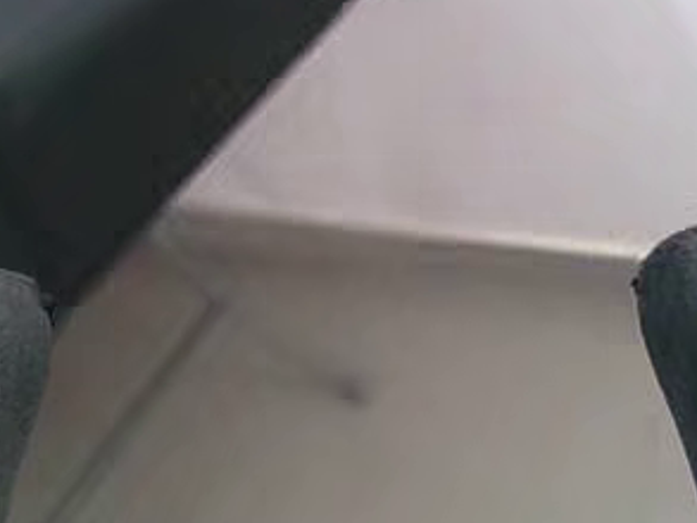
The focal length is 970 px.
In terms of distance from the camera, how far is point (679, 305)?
0.095m

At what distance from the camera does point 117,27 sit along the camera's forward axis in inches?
16.31

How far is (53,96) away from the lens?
0.383m

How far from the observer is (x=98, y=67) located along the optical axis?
406mm

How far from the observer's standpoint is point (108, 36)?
40.9 centimetres
